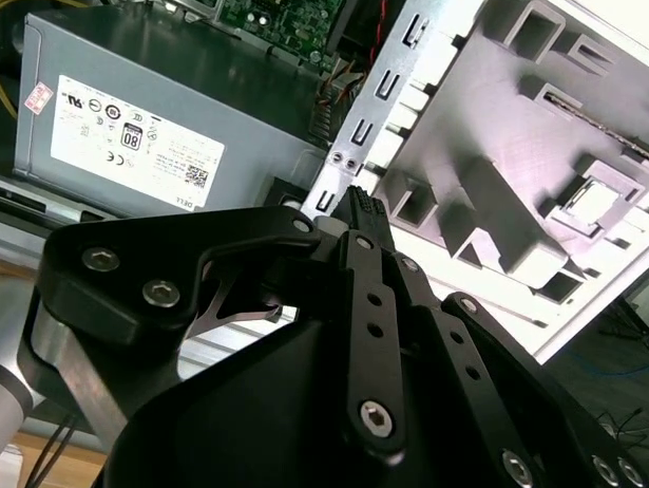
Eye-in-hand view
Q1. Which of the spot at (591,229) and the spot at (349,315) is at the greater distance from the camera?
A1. The spot at (591,229).

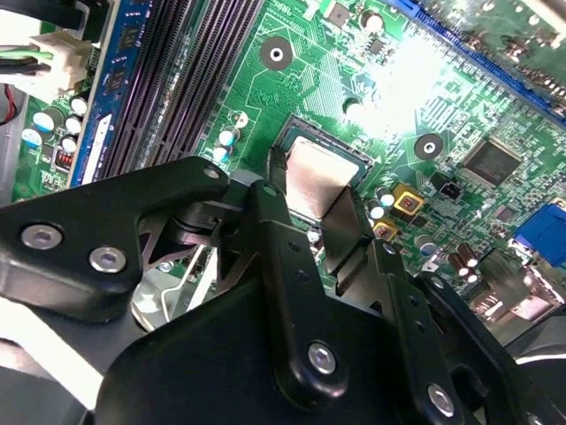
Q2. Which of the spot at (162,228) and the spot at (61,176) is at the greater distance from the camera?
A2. The spot at (61,176).

